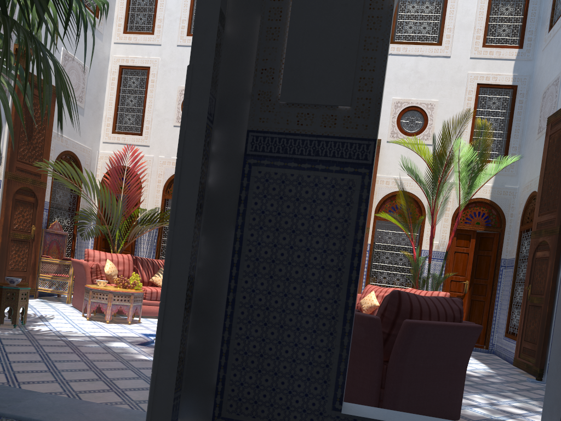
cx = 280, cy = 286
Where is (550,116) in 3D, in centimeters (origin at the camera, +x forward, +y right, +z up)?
(468, 263, 165)

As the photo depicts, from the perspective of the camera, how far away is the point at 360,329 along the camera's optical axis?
2.31 m

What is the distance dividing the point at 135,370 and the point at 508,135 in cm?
533

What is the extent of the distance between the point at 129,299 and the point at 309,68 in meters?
3.47

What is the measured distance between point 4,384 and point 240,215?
58.8 inches

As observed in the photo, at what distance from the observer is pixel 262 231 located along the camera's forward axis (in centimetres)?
175

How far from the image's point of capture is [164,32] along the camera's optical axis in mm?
6714

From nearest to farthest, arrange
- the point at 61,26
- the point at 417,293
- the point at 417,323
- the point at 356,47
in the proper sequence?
the point at 356,47 < the point at 417,323 < the point at 417,293 < the point at 61,26

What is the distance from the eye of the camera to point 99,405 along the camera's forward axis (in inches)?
72.8

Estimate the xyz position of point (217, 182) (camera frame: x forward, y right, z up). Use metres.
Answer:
(1.80, -0.24, 0.39)

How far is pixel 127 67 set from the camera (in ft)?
22.4

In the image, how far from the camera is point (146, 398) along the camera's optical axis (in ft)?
7.63

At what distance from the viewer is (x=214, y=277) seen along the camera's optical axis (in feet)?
5.91

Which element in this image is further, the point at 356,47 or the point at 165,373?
the point at 356,47

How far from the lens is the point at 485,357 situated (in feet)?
18.4

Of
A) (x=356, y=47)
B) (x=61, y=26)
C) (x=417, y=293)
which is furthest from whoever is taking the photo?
(x=61, y=26)

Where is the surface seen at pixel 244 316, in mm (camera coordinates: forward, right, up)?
(1768, -132, -111)

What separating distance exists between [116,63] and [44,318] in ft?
14.0

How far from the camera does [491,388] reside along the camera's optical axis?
3.72 m

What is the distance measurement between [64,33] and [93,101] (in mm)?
4278

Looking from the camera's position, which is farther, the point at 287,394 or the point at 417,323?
the point at 417,323

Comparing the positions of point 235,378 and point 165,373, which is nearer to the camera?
point 165,373

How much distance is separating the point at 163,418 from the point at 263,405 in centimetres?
39
